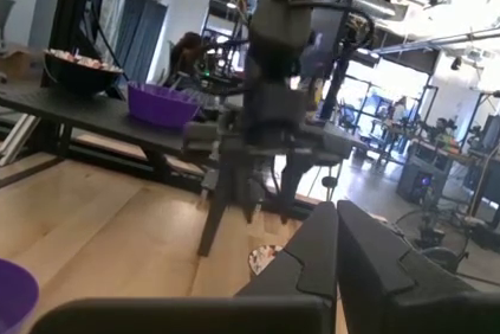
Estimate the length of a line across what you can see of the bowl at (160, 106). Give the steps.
Actual size: about 10.1 cm
Opposite edges: (127, 98), (194, 115)
Size in pixels = sqrt((194 - 127)^2 + (115 - 98)^2) = 69 px
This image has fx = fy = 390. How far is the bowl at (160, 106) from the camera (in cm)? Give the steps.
Distance from the camera = focal length * actual size / size in pixels = 390 * 10.1 / 69 = 57.1 cm
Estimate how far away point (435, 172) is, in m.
3.988
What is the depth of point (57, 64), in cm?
57.0
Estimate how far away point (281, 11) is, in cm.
38.1
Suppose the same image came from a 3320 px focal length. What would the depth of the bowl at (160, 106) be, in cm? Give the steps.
Distance from the camera = focal length * actual size / size in pixels = 3320 * 10.1 / 69 = 486.0 cm
